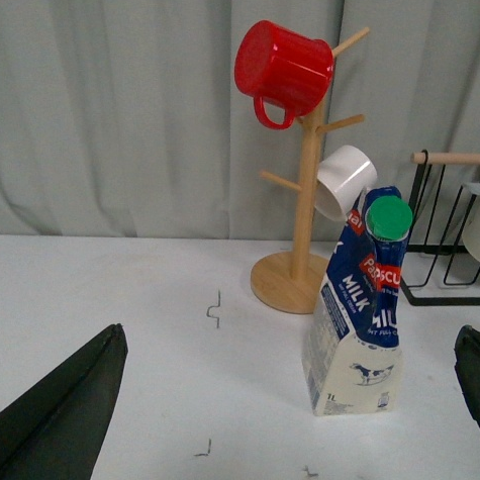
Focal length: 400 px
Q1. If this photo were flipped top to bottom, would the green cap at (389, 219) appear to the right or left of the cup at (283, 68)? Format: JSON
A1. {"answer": "right"}

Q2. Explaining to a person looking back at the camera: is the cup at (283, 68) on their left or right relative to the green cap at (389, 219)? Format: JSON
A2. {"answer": "right"}

